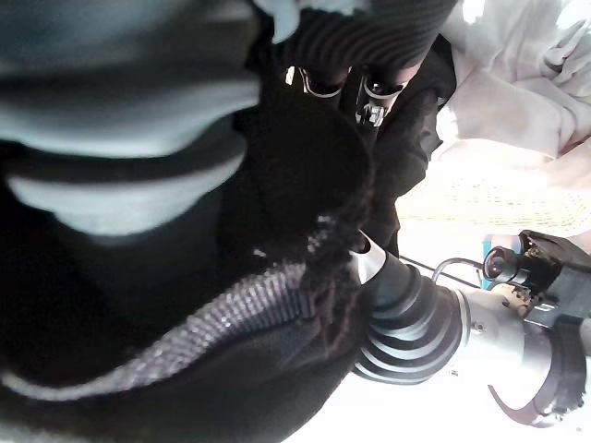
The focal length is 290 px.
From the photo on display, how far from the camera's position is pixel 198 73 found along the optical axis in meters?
0.061

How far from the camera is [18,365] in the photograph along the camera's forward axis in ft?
0.216

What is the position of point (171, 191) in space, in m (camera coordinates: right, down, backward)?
(-0.026, -0.010, -0.068)

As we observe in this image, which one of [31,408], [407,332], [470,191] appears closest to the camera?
[31,408]

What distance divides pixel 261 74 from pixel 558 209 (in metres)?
0.500

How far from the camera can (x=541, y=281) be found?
0.594ft

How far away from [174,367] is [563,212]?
52.5 centimetres

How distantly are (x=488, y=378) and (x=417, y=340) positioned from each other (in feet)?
0.234

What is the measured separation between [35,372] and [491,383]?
245 mm

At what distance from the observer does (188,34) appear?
0.186 feet

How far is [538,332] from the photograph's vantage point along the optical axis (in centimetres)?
18.6

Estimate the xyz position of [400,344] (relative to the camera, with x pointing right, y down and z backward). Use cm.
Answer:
(6.8, 6.3, -16.7)

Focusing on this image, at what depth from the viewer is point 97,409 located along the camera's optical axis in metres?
0.072

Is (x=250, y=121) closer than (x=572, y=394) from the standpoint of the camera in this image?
Yes

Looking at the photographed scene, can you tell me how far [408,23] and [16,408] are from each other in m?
0.136

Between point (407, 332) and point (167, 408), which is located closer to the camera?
point (167, 408)

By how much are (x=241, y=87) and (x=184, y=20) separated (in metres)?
0.016

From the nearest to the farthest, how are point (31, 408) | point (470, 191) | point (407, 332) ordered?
point (31, 408)
point (407, 332)
point (470, 191)

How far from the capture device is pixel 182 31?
56 millimetres

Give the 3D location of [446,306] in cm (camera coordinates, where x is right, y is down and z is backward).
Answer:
(10.0, 4.3, -17.7)

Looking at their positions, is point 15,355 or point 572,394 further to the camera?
point 572,394

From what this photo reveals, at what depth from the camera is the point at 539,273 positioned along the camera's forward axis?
0.182m

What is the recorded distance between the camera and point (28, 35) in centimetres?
4.7
